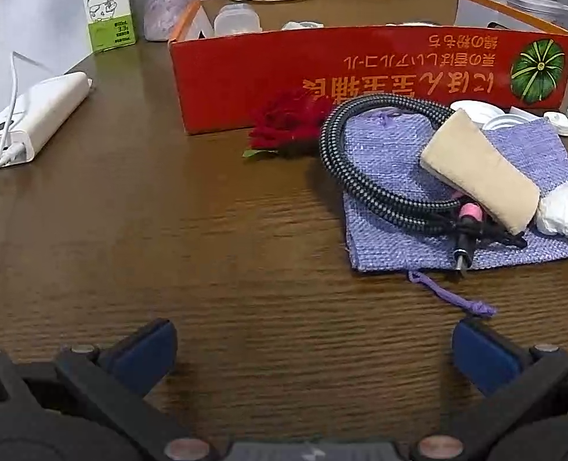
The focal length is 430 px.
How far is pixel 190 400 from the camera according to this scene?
0.143 m

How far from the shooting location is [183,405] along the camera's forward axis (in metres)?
0.142

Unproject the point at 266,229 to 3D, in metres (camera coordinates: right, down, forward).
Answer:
(-0.009, 0.000, 0.214)

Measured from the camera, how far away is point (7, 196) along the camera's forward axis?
26.5 centimetres

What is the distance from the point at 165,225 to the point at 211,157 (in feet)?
0.235

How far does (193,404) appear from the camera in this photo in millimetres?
142

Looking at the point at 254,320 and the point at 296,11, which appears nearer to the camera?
the point at 254,320

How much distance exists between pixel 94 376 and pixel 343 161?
0.488ft

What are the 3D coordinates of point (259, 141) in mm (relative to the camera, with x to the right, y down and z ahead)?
(-16, -54, 261)

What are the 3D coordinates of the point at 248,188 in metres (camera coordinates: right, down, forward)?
(-0.020, -0.023, 0.244)

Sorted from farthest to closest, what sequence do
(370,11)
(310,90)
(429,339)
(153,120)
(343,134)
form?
(370,11)
(153,120)
(310,90)
(343,134)
(429,339)

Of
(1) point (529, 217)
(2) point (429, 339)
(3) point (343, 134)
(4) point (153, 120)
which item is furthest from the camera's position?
(4) point (153, 120)

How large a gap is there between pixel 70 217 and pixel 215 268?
0.107m

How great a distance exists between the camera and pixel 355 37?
0.271 m

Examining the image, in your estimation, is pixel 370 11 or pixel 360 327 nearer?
pixel 360 327

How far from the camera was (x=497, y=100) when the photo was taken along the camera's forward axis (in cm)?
31.1

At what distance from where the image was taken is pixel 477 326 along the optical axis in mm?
121

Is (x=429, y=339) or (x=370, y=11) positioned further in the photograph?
(x=370, y=11)

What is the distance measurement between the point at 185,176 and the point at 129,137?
0.090 meters

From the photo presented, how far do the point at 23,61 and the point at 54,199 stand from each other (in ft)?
2.097

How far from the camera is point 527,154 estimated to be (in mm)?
214

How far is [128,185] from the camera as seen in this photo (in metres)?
0.259

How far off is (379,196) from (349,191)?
0.58 inches
